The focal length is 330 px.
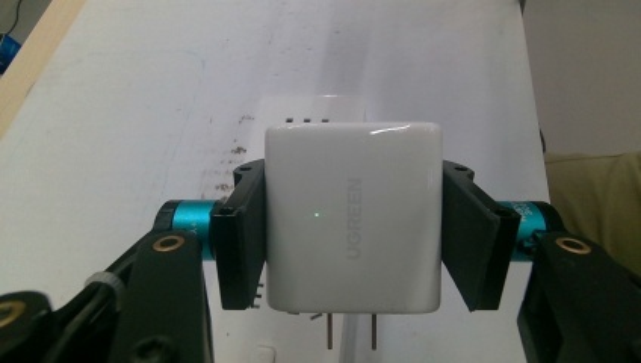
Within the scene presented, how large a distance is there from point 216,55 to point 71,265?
231 mm

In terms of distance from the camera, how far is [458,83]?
27.8cm

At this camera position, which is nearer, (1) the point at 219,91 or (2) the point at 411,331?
(2) the point at 411,331

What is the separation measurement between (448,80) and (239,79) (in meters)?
0.192

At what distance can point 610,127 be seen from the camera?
0.902 metres

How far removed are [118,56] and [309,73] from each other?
22.2 centimetres

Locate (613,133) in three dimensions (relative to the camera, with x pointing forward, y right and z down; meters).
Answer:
(0.893, 0.801, -0.131)

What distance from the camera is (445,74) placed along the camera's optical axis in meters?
0.284

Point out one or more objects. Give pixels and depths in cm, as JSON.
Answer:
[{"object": "white charger", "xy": [351, 217], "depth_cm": 7.7}]

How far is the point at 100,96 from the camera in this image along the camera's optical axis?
33.8cm

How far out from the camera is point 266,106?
0.299 m

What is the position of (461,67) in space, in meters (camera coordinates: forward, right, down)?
(0.284, 0.123, -0.099)

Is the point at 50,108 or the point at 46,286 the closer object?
the point at 46,286

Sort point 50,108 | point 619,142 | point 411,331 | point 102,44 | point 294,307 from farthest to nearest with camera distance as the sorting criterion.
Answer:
point 619,142 > point 102,44 > point 50,108 > point 411,331 > point 294,307

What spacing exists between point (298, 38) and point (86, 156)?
23.3 cm

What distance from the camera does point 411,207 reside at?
0.079m

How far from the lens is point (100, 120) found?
1.061ft

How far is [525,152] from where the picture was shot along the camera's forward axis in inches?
9.61
